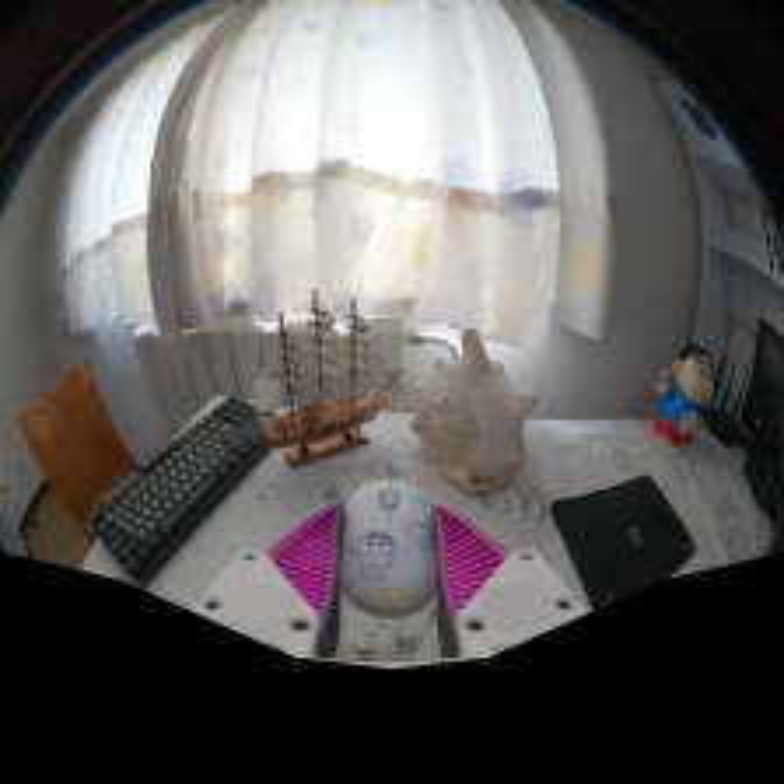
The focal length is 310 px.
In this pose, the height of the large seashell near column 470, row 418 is 160 millimetres.
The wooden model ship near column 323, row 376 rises 194 millimetres from the table.
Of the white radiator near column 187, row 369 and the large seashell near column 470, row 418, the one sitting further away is the white radiator.
